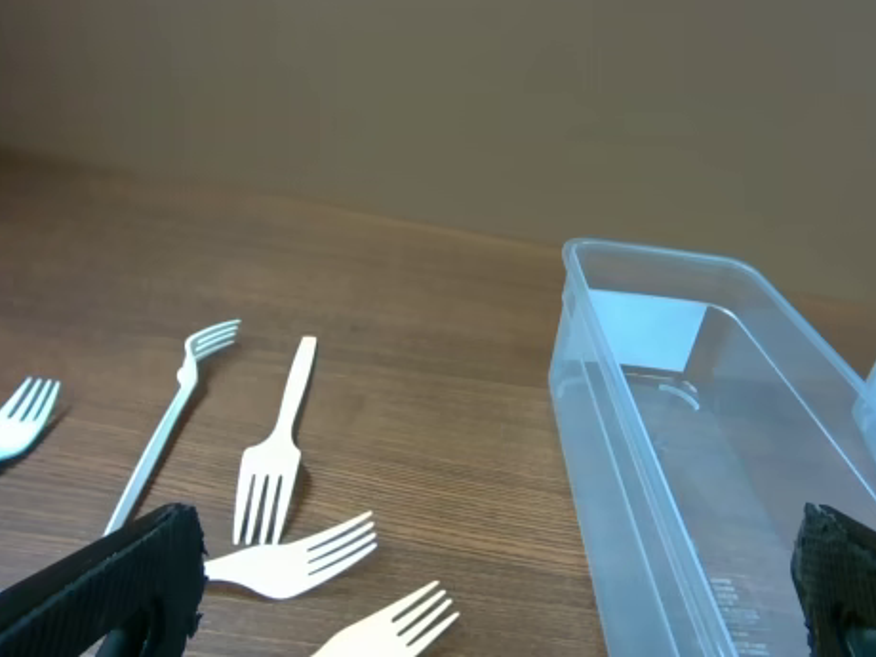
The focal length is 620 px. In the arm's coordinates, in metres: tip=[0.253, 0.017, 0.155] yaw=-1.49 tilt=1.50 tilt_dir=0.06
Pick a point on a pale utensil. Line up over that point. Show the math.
Pale utensil: pixel (269, 459)
Spot straight below the gripper: below the image
Offset right in the image ≈ -0.091 m
Offset up in the image ≈ 0.171 m
Image right, in the arm's axes = (cos(yaw), sin(yaw)) = (cos(-1.49), sin(-1.49)) = (0.081, -0.997)
Image up, in the arm's axes = (-sin(yaw), cos(yaw)) = (0.997, 0.081)
Move = offset right · image right + offset up · image up = -0.091 · (0.081, -0.997) + 0.171 · (0.997, 0.081) = (0.163, 0.105) m
New position = tip + move = (0.253, 0.017) + (0.163, 0.105) = (0.416, 0.122) m
Length of the move = √(0.163² + 0.105²) = 0.194 m
Lined up already (within 0.02 m)? 0.194 ≥ 0.02, so no
